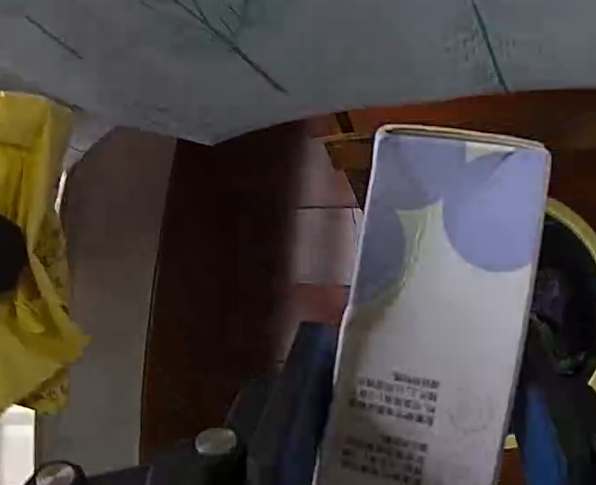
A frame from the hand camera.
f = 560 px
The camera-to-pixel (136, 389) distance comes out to 821 mm.
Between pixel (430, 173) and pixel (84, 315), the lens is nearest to pixel (430, 173).
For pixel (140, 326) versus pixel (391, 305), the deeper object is pixel (140, 326).
